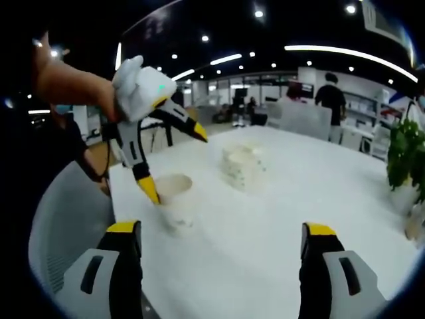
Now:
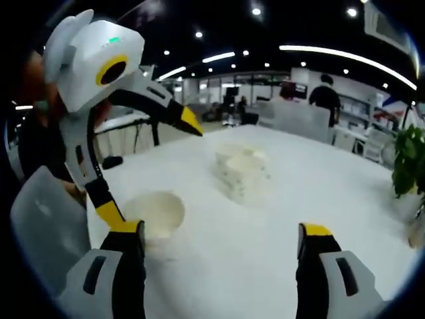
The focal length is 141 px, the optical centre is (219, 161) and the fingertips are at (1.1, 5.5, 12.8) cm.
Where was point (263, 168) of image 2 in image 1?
[268, 165]
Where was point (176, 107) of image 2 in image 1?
[192, 122]
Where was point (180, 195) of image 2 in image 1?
[192, 185]
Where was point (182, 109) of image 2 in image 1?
[195, 124]
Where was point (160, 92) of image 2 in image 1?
[181, 111]
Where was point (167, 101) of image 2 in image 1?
[185, 118]
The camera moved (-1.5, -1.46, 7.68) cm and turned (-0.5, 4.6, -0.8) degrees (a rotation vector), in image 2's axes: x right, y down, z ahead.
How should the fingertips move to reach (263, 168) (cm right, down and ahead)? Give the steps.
Match in image 1: (268, 165)
Lens distortion: small
With the camera's turn undone = (268, 165) rotated by (0.5, -4.6, 0.8) degrees = (256, 164)
Parallax in x = 256 − 263 = -7 px, too small to triangulate
Depth by eye ≈ 29.7 cm
Right of the camera ≈ 9.8 cm
Down from the camera ≈ 1.5 cm
From the fingertips = (right, down, depth) − fingertips = (9.8, 1.5, 29.7) − (1.1, 5.5, 12.8) = (8.7, -4.0, 16.9) cm
Between the fingers? no
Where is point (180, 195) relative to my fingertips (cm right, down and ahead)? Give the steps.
Match in image 1: (192, 185)
Lens distortion: too large to triangulate
Depth by eye ≈ 31.8 cm
Right of the camera ≈ -9.2 cm
Down from the camera ≈ 8.0 cm
From the fingertips = (right, down, depth) − fingertips = (-9.2, 8.0, 31.8) − (1.1, 5.5, 12.8) = (-10.3, 2.5, 19.0) cm
Between the fingers? no
